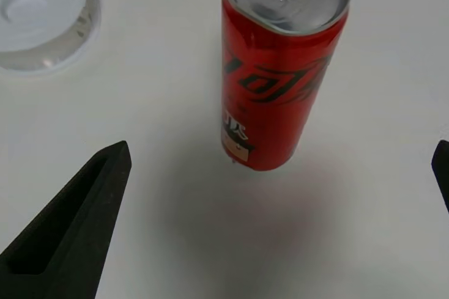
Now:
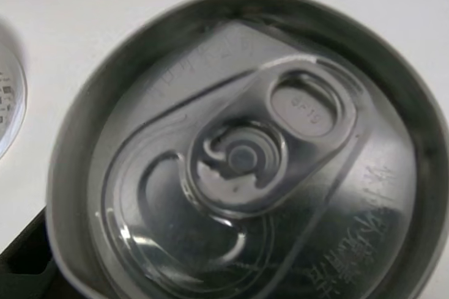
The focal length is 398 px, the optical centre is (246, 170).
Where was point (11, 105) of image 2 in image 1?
[89, 27]
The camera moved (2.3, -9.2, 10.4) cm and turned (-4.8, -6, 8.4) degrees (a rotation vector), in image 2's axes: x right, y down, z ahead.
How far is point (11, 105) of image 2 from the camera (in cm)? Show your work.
Match in image 1: (89, 27)
Lens distortion: small
With the camera's turn undone = (89, 27) rotated by (4.8, 6, -8.4) degrees = (110, 16)
Disparity in x = 110 - 11 = 99 px
Pixels from centre = 110 - 246 = -136 px
Depth = (focal length * move right - pixels from centre * move ahead) / disparity = (398 * 2.3 - (-136) * 10.4) / 99 = (915.4 - (-1414.4)) / 99 = 2329.8 / 99 = 23.5 cm
